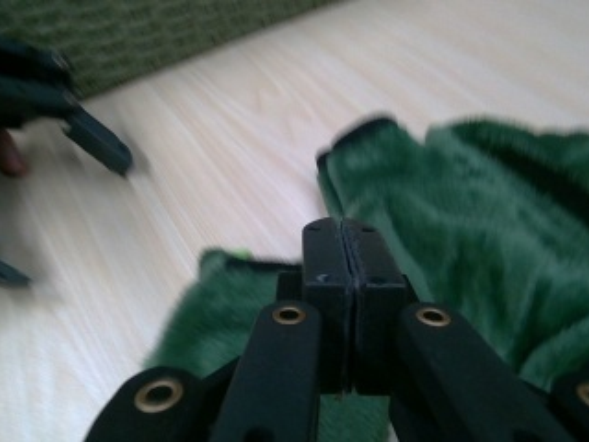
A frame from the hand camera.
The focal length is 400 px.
Please verify whether the lens is less than 30 centimeters from the point at (457, 185). (yes/no)
yes
Can you tell how far the point at (173, 262) is from the camera, in centimetres? Reply in plain English.
Depth: 21.2 centimeters.
Which is the far one, the point at (6, 284) or the point at (277, 56)? Reply in plain English.
That would be the point at (277, 56).
closer to camera: the point at (317, 46) or the point at (358, 358)? Reply in plain English.
The point at (358, 358).
Along the viewing direction, how far away is the point at (34, 177), in centimetres? Reply in plain English.
Roughly 25.3 centimeters.
